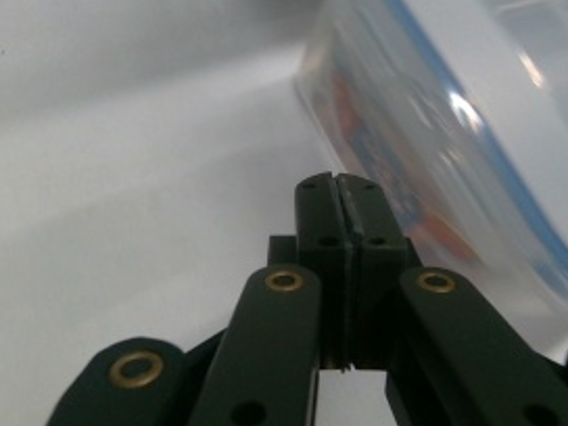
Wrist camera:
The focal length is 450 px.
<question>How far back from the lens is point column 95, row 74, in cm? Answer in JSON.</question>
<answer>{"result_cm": 15.1}</answer>
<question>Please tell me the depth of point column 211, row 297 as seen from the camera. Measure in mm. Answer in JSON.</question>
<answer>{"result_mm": 134}</answer>
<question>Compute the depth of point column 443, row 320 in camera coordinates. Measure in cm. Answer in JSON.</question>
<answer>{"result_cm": 6.7}</answer>
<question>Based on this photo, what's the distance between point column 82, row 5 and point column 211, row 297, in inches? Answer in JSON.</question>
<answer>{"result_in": 4.4}</answer>
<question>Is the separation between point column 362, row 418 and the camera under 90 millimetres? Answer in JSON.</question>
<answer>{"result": false}</answer>
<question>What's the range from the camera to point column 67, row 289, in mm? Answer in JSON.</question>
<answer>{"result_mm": 126}</answer>
